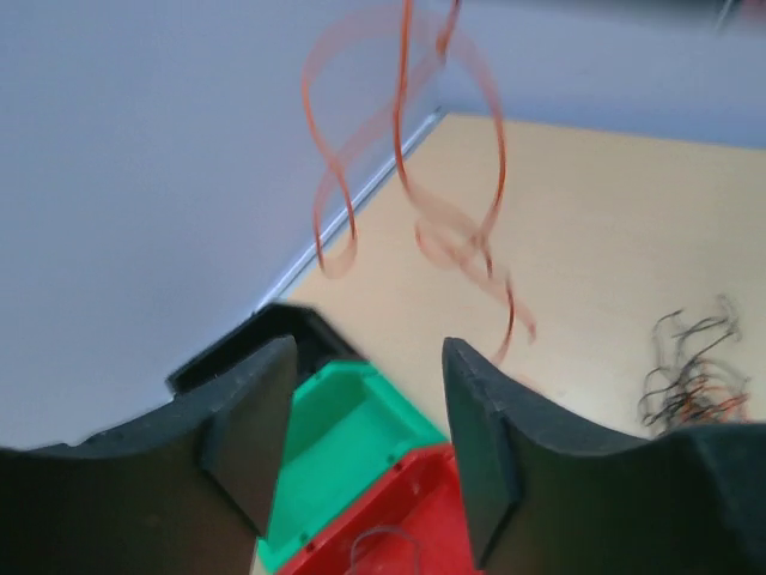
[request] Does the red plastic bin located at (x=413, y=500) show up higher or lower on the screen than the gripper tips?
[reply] The red plastic bin located at (x=413, y=500) is lower in the photo.
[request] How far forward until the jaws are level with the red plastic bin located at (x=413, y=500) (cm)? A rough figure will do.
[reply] It's 4 cm.
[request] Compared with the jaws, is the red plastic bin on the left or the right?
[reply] I'd say right.
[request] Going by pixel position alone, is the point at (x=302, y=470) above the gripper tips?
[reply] No.
